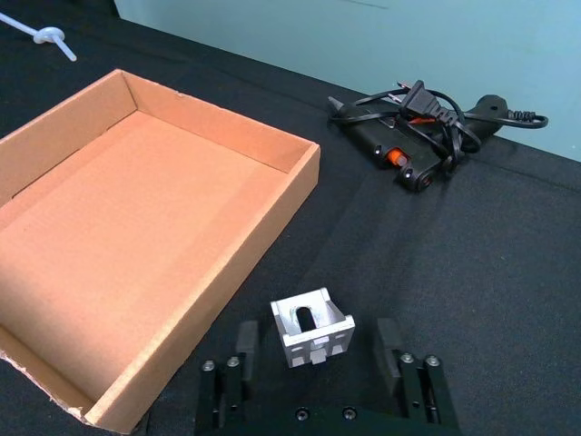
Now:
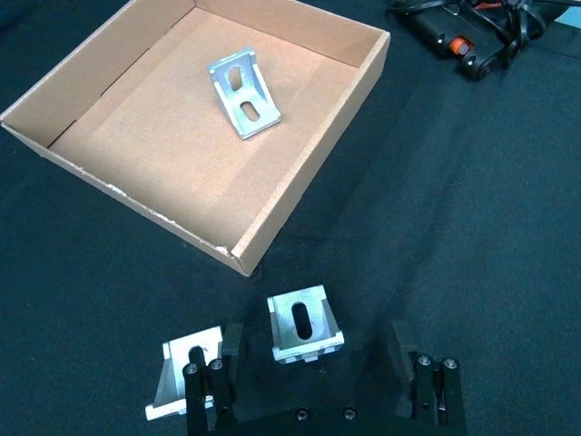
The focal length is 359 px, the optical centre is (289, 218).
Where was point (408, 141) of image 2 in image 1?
[341, 258]
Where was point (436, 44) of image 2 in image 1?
[374, 155]
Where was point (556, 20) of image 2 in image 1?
[496, 135]
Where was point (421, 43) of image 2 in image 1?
[361, 152]
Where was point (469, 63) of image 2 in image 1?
[407, 175]
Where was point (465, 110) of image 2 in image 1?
[405, 224]
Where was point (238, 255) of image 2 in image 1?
[93, 421]
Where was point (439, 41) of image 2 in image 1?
[377, 152]
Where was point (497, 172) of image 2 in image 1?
[439, 297]
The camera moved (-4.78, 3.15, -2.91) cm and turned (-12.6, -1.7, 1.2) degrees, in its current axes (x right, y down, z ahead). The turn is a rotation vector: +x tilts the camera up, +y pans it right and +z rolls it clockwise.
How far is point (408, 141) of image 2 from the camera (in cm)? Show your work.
Match in image 1: (341, 258)
Lens distortion: small
With the camera's turn undone = (341, 258) rotated by (12.6, 1.7, -1.2) degrees = (352, 178)
Parallax in x = 352 - 408 = -56 px
Pixels from centre = 352 - 289 = 63 px
Depth = (focal length * move right - pixels from centre * move ahead) / parallax = (359 * (-4.78) - 63 * (-2.91)) / (-56) = (-1716.02 - (-183.33)) / (-56) = -1532.69 / (-56) = 27.4 cm
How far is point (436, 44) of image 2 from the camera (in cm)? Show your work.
Match in image 1: (374, 155)
Lens distortion: small
With the camera's turn undone = (374, 155) rotated by (12.6, 1.7, -1.2) degrees = (389, 66)
Parallax in x = 389 - 436 = -47 px
Pixels from centre = 389 - 289 = 100 px
Depth = (focal length * move right - pixels from centre * move ahead) / parallax = (359 * (-4.78) - 100 * (-2.91)) / (-47) = (-1716.02 - (-291)) / (-47) = -1425.02 / (-47) = 30.3 cm
